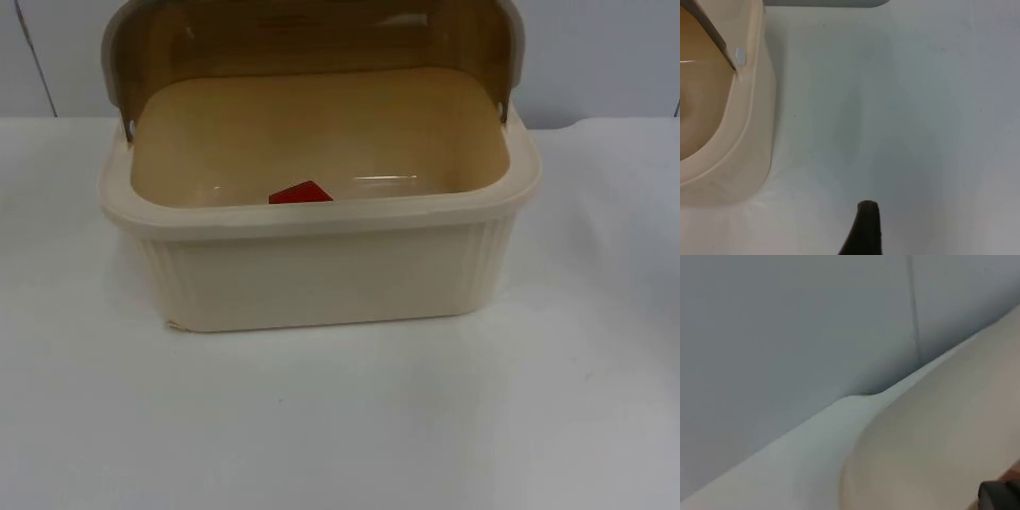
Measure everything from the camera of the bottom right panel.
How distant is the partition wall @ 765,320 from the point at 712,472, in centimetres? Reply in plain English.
The point at 712,472 and the partition wall @ 765,320 are 23.8 cm apart.
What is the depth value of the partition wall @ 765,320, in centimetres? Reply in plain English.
The partition wall @ 765,320 is at a depth of 41.1 cm.
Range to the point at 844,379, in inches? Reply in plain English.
The camera sees the point at 844,379 at a depth of 21.6 in.
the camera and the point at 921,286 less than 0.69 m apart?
Yes
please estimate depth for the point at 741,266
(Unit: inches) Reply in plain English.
The point at 741,266 lies at roughly 14.1 in from the camera.
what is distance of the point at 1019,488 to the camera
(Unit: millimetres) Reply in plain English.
The point at 1019,488 lies at roughly 111 mm from the camera.
